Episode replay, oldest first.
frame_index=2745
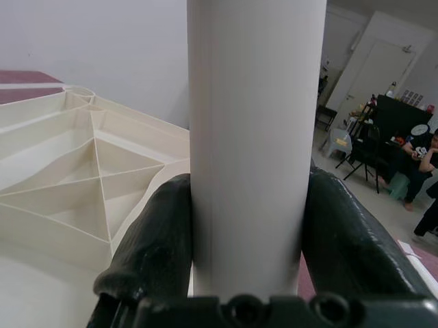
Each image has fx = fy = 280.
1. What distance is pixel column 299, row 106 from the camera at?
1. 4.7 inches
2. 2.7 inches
2.
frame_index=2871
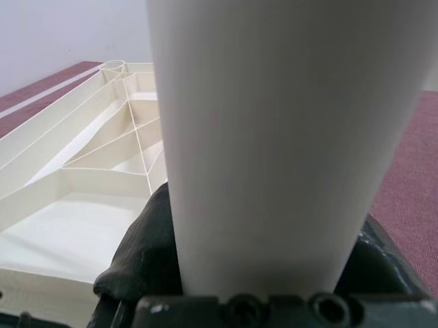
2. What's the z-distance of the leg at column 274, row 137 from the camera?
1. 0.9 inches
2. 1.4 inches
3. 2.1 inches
3.
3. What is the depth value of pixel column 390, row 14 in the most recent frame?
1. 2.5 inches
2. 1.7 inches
2.
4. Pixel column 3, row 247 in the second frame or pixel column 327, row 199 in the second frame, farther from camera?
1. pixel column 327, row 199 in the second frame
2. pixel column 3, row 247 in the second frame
2.
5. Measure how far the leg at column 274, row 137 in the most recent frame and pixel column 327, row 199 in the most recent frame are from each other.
0.8 inches
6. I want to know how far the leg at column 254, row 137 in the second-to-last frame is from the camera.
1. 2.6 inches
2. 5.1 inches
1.
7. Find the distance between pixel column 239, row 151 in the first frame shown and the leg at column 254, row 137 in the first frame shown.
0.2 inches
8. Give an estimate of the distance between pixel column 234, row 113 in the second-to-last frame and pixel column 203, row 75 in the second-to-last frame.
0.5 inches
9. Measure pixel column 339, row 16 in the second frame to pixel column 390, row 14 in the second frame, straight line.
0.3 inches
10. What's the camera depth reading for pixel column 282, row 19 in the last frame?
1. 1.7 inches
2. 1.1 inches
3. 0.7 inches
1.
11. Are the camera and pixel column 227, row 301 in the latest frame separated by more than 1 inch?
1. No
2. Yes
2.
